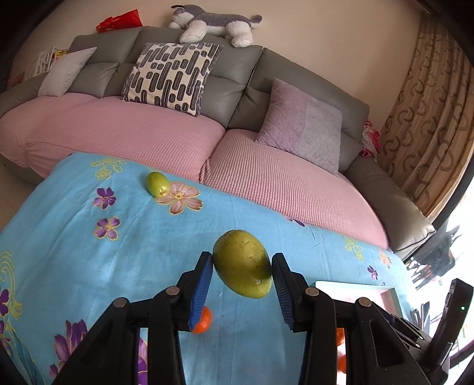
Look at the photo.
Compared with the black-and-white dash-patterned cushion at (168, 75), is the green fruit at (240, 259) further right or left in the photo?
right
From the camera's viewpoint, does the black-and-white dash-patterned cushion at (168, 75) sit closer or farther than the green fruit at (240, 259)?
farther
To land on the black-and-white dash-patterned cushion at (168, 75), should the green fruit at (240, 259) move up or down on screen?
up
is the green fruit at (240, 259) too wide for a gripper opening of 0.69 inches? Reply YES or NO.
YES
